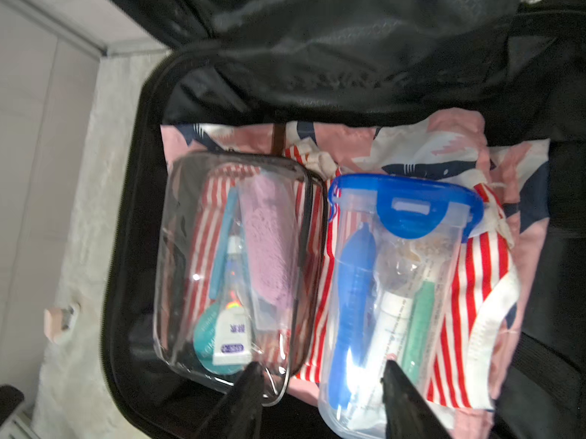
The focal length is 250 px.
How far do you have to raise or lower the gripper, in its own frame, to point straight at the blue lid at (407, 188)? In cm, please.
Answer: 4.1 cm up
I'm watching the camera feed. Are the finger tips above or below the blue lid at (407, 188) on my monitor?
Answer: below
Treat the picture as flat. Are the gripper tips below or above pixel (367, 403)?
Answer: above
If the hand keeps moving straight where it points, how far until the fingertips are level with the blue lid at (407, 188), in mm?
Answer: about 83 mm
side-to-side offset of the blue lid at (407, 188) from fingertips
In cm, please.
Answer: 5.6 cm right
